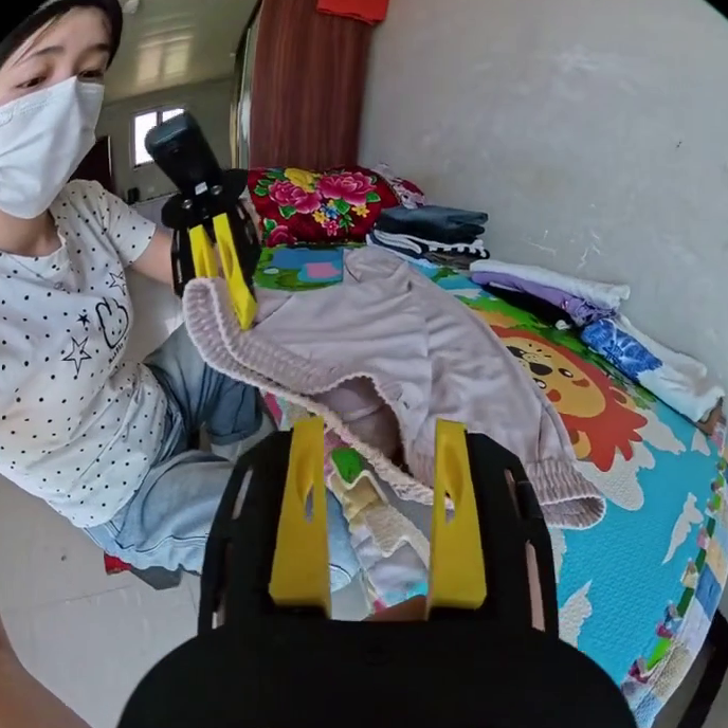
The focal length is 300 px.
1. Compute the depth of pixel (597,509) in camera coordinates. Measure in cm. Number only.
20.6
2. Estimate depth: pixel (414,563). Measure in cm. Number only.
23.3
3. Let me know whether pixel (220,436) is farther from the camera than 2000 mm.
Nope
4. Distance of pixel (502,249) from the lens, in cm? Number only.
114.6
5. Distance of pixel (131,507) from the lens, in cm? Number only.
37.7
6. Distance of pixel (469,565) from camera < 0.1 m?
Yep
